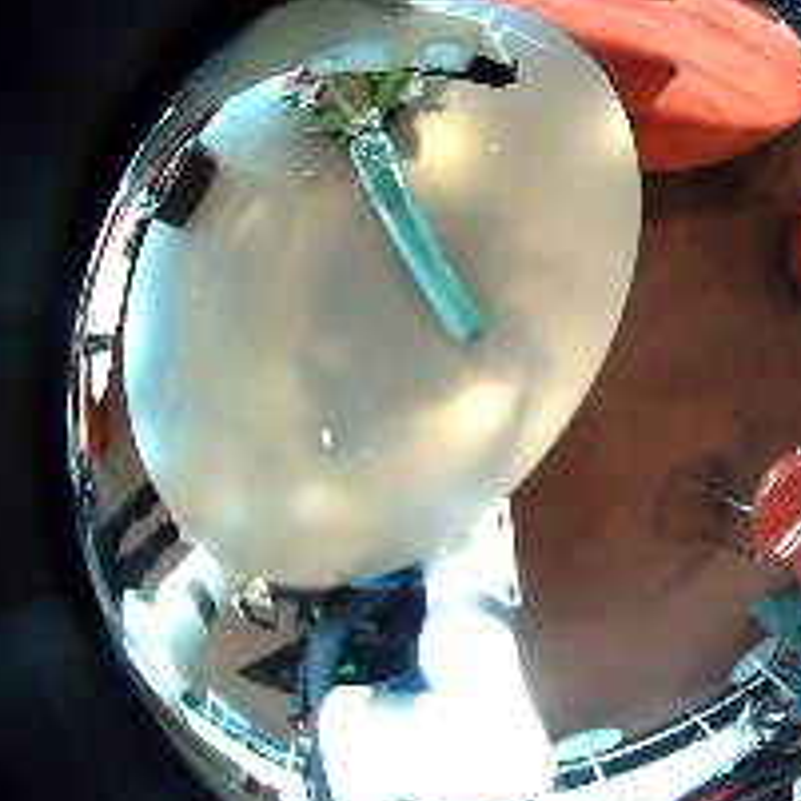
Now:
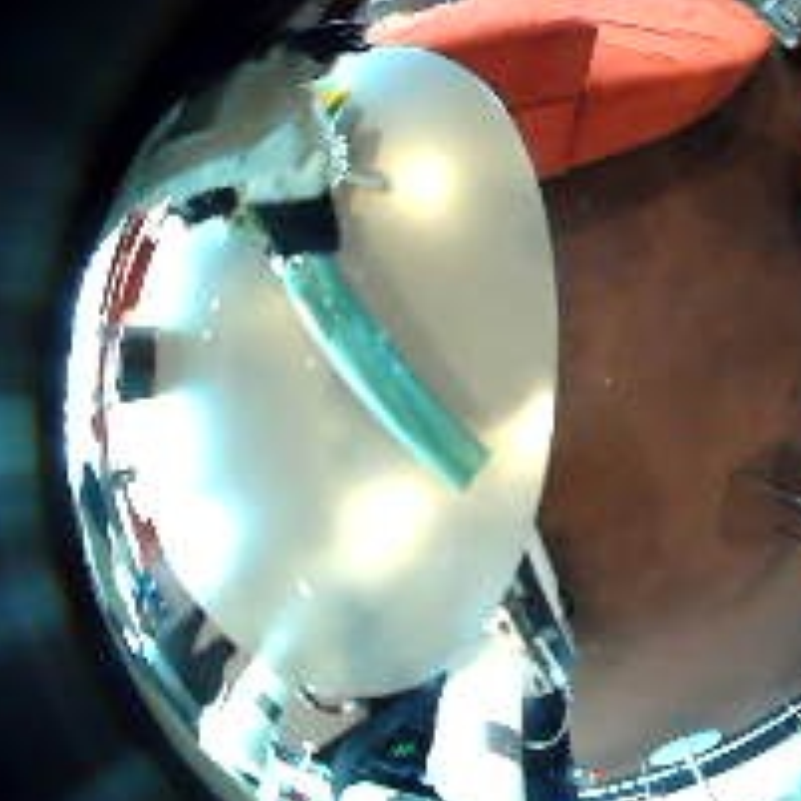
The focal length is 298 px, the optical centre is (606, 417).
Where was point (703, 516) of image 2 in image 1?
[640, 505]
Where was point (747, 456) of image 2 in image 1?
[687, 459]
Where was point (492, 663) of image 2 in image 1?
[487, 550]
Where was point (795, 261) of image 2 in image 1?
[763, 305]
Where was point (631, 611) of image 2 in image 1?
[558, 587]
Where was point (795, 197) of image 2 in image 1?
[778, 253]
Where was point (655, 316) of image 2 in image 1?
[638, 319]
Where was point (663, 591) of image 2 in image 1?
[591, 571]
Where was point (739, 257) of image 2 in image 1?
[718, 289]
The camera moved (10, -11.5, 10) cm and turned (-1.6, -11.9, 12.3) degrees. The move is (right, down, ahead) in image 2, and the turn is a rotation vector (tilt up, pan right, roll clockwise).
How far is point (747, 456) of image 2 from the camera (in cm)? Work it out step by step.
Match in image 1: (687, 459)
Lens distortion: too large to triangulate
Estimated depth: about 117.2 cm
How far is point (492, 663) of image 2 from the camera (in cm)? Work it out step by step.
Match in image 1: (487, 550)
Lens distortion: too large to triangulate
Estimated depth: about 28.5 cm
